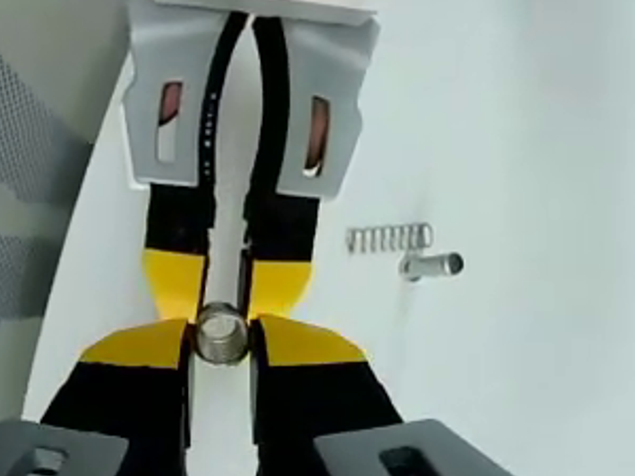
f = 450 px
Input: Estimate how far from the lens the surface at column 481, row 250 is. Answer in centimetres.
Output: 29 centimeters
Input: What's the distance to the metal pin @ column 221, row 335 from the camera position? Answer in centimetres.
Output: 13 centimeters
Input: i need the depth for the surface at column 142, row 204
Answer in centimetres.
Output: 25 centimeters
